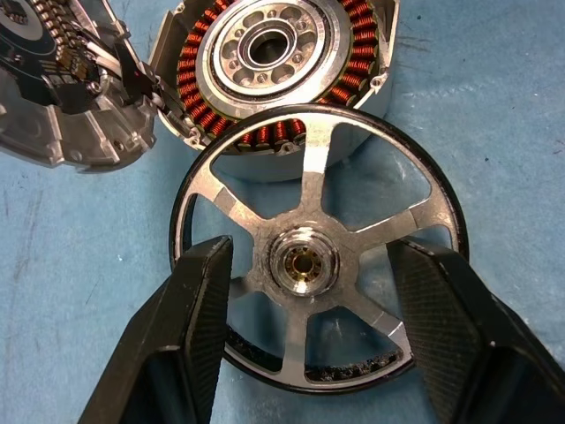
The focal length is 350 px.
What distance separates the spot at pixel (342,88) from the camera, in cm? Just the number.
12
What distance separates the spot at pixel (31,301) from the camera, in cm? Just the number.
16
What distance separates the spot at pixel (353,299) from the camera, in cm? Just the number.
10
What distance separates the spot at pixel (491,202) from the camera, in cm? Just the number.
12
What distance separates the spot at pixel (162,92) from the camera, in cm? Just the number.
13
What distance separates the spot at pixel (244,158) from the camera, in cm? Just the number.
12
